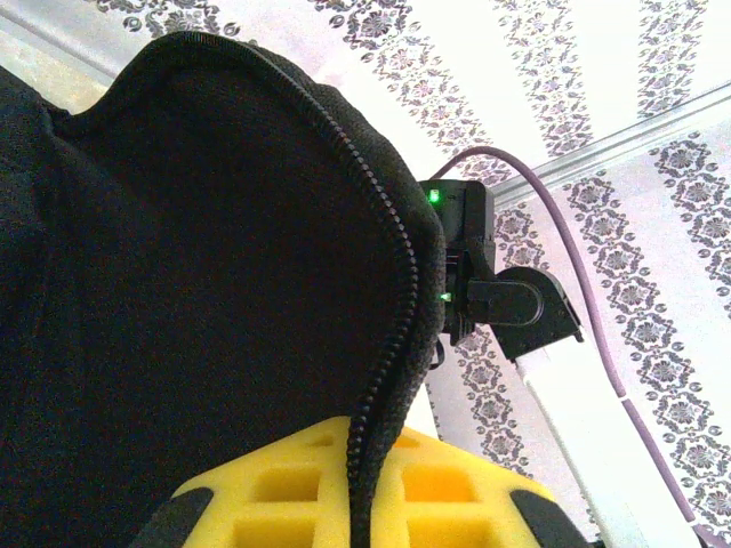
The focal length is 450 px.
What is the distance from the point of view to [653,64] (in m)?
0.57

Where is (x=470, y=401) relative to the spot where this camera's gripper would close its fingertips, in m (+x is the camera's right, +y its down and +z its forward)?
(0.198, 0.184, 0.700)

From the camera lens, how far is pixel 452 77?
20.65 inches

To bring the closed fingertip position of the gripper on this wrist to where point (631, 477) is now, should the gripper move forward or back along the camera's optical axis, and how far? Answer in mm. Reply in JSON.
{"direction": "forward", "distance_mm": 224}

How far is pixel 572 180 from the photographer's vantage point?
762 millimetres

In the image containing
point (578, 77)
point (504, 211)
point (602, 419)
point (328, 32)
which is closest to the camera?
point (602, 419)

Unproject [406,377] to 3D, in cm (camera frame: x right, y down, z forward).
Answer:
(0.8, 1.6, 7.1)

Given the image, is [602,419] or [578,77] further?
[578,77]

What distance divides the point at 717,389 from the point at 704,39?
0.46 meters

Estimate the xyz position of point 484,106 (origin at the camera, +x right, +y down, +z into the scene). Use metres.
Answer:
(0.167, -0.225, 0.589)

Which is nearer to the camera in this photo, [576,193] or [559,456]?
[559,456]

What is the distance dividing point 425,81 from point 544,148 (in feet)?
0.97

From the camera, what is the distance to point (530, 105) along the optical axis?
1.990 ft

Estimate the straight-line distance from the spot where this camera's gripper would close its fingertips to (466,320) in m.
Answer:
0.28

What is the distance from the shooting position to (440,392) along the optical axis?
0.82m

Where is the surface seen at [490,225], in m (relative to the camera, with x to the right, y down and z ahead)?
(0.113, -0.044, 0.381)

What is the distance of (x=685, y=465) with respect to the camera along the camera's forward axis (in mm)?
623

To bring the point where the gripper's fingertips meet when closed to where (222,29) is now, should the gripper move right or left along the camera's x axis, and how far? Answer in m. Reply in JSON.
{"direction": "left", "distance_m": 0.123}

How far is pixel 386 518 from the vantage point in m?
0.06

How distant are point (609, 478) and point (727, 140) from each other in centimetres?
60.5

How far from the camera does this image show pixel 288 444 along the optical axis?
0.255 feet

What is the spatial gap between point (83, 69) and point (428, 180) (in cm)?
30.4

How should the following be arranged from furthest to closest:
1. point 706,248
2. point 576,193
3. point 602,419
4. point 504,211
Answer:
point 504,211 → point 576,193 → point 706,248 → point 602,419

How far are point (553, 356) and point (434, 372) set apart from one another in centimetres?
51.4

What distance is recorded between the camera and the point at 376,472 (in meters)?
0.07

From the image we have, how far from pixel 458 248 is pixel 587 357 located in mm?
127
